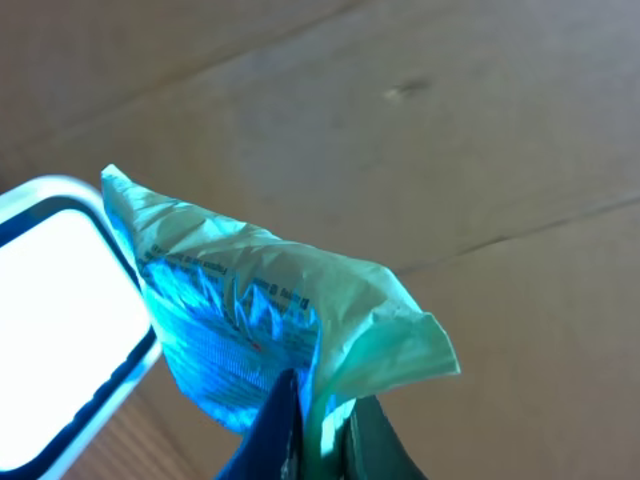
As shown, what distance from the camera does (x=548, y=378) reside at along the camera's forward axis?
28.2 centimetres

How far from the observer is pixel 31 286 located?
0.475ft

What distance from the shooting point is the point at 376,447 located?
6.2 centimetres

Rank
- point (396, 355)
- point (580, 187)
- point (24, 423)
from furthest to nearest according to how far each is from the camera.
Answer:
point (580, 187) > point (24, 423) > point (396, 355)

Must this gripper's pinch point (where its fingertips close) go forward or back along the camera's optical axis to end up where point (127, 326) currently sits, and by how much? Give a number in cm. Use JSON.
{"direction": "forward", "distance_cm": 7.8}

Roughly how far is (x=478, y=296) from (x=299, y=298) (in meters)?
0.20

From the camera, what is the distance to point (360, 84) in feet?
0.71

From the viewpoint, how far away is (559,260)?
247mm

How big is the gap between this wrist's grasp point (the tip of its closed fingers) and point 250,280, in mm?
30

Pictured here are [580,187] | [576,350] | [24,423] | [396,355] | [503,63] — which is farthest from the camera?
[576,350]

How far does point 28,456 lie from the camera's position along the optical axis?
13.5cm

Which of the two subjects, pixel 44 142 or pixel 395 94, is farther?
pixel 44 142

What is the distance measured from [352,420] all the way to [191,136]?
19.7 cm

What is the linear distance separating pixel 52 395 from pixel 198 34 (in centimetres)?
17.0

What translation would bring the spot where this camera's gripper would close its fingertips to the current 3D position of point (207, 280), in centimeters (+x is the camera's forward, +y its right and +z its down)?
(0.8, -2.7, -2.5)

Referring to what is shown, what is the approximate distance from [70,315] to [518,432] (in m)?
0.29

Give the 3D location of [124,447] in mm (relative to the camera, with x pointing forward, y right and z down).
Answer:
(260, -118, 125)

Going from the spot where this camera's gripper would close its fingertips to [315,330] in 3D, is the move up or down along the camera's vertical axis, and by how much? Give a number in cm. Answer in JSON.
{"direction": "up", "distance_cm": 1.7}

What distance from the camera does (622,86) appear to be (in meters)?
0.21

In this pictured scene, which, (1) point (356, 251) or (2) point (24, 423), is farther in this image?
(1) point (356, 251)

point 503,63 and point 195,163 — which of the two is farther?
point 195,163

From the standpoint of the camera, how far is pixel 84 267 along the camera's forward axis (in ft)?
0.53

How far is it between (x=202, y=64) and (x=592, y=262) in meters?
0.24

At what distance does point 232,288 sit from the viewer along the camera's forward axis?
3.89 inches

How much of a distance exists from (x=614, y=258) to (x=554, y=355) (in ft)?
0.24

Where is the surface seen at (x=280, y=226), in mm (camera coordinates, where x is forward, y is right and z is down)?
(250, -23, -8)

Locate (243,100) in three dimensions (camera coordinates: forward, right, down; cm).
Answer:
(22.3, -4.0, -7.2)
